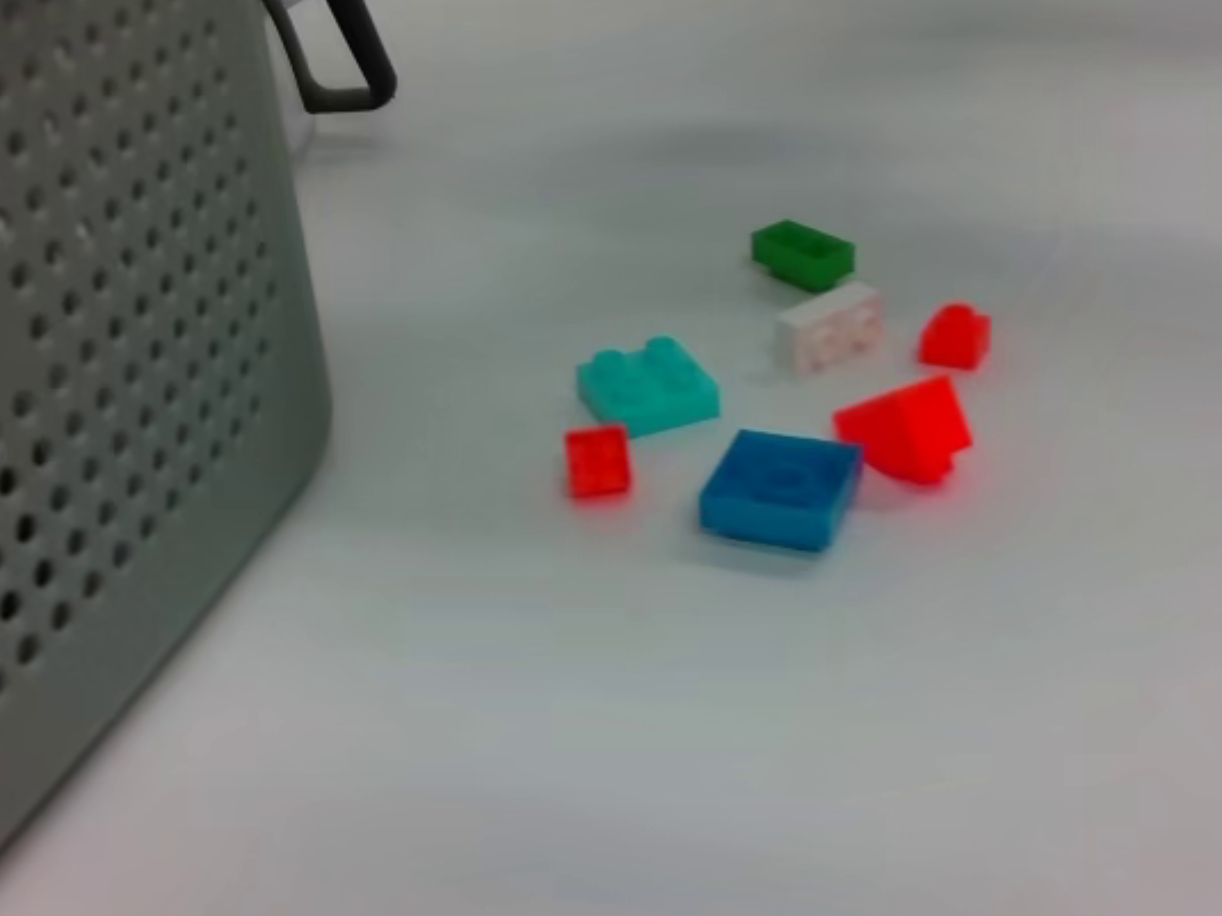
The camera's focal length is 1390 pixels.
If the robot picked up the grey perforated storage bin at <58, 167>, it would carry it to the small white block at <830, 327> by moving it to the right in the frame.
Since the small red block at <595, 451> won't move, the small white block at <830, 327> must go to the left in the image to meet it.
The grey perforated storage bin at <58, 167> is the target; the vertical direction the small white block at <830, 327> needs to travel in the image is up.
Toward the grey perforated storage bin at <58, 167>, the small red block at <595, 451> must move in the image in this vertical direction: up.
